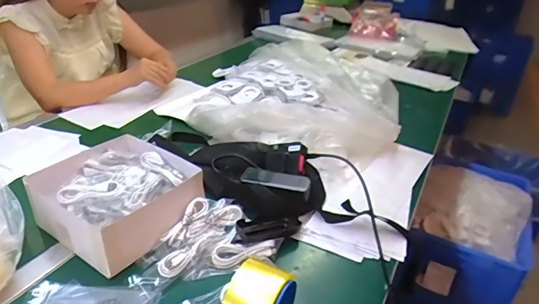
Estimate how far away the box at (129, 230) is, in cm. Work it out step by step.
Edges: (161, 148), (63, 246)
Physical size ≈ 23.4 cm
Apparent size = √((161 − 63)² + (246 − 148)²) = 139 px
Focal length ≈ 400 px
Depth = focal length × physical size ÷ apparent size = 400 × 23.4 ÷ 139 = 67.3 cm
